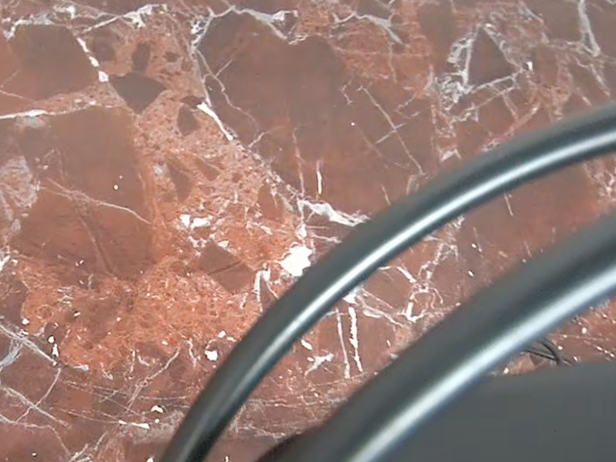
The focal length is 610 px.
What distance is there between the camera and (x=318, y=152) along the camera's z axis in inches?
16.14

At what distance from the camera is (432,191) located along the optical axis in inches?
3.49

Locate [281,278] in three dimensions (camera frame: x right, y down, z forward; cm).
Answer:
(-1.7, 2.6, 36.7)

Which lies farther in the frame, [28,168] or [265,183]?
[265,183]

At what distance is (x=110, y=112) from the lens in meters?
0.344

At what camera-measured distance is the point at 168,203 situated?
1.131ft

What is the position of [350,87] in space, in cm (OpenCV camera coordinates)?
(2.1, -8.4, 44.1)

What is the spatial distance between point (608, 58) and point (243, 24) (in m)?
0.311

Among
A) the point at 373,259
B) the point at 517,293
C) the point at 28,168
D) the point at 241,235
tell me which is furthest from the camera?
the point at 241,235

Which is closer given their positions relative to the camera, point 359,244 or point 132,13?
point 359,244

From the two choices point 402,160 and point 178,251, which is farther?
point 402,160

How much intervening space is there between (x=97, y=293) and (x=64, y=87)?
0.367ft

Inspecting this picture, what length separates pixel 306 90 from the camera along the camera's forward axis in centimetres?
42.1

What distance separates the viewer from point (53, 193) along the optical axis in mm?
311

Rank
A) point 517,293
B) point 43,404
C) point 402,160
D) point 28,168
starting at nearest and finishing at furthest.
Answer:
point 517,293
point 43,404
point 28,168
point 402,160

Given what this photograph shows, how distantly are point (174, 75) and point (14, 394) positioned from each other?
0.200m

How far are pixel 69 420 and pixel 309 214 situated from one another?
0.615 feet

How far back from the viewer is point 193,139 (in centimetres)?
36.7

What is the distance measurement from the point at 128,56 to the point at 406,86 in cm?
19.3

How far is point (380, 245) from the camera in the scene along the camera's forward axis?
0.286ft

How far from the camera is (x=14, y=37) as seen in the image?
32.9 centimetres

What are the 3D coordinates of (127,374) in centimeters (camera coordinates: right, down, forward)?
(-9.2, 6.8, 29.9)

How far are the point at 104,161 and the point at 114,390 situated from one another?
120 mm
